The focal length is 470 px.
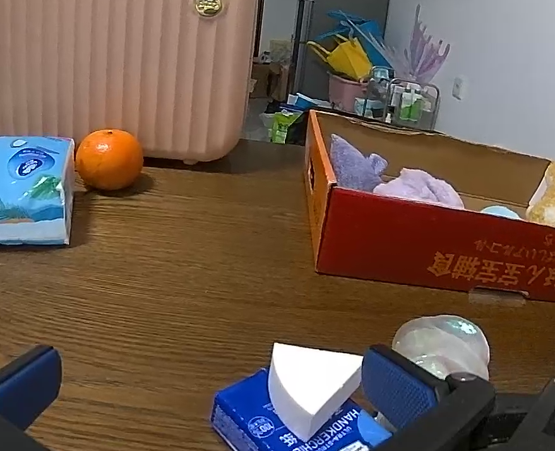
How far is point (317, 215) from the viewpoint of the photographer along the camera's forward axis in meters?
0.374

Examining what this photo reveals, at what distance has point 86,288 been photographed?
0.293 meters

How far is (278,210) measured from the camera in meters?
0.442

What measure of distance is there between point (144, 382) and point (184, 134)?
30.3cm

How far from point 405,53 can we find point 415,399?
8.831 feet

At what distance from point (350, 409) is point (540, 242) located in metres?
0.232

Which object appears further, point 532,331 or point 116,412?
point 532,331

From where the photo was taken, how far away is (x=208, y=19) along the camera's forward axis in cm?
42.5

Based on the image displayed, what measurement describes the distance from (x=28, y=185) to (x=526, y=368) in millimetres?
378

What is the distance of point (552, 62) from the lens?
1.200 metres

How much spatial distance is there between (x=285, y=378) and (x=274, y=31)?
4806 mm

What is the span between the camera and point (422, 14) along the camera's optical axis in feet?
7.445

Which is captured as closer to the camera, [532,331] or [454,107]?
[532,331]

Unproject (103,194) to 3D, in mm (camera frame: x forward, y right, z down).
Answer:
(421, -162, -30)

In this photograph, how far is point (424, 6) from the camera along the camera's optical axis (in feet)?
7.299

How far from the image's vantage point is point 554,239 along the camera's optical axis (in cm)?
33.5

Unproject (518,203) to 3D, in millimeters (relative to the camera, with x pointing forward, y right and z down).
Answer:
(567, 321, -30)

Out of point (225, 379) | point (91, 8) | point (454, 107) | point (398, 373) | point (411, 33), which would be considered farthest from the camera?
point (411, 33)

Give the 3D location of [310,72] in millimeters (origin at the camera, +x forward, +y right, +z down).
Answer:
(2992, 232, -996)

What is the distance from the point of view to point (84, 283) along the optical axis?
11.72 inches

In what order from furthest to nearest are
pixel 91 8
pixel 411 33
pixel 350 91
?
pixel 350 91 → pixel 411 33 → pixel 91 8

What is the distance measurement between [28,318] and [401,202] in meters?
0.258

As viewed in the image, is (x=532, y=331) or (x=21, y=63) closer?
(x=532, y=331)
